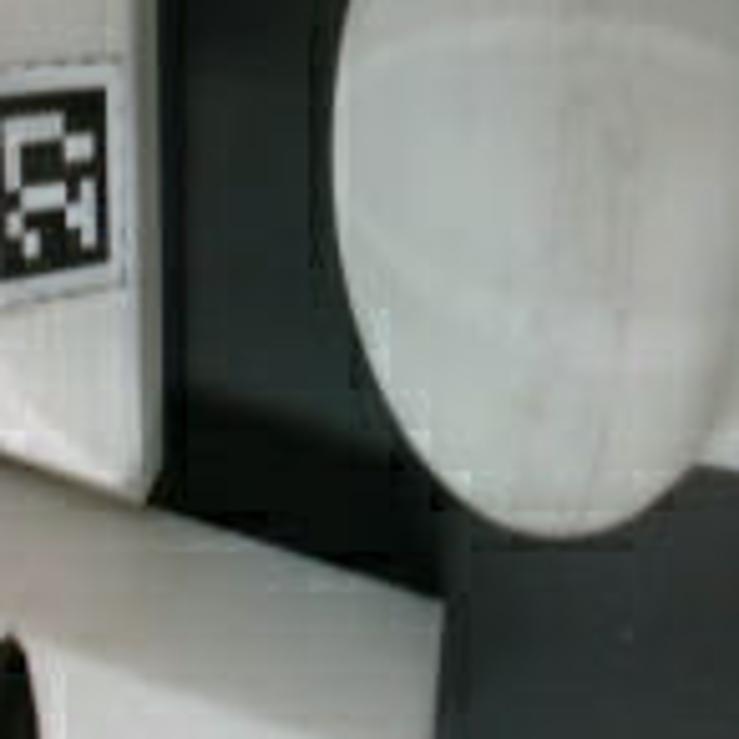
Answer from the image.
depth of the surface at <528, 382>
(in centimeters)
9.1 centimeters.
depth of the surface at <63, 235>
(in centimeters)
15.0 centimeters.
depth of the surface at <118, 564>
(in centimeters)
17.1 centimeters.
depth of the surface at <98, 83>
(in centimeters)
14.5 centimeters.
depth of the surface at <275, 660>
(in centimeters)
16.0 centimeters.
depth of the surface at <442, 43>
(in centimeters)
9.0 centimeters.
